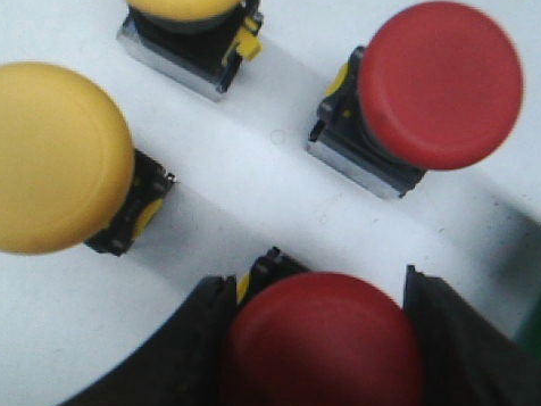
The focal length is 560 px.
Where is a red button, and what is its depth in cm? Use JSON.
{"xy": [439, 77], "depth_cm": 12.5}
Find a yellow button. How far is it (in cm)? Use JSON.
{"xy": [46, 155], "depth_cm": 11.1}
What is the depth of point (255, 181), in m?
0.193
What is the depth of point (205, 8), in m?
0.120
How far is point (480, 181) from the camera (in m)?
0.206
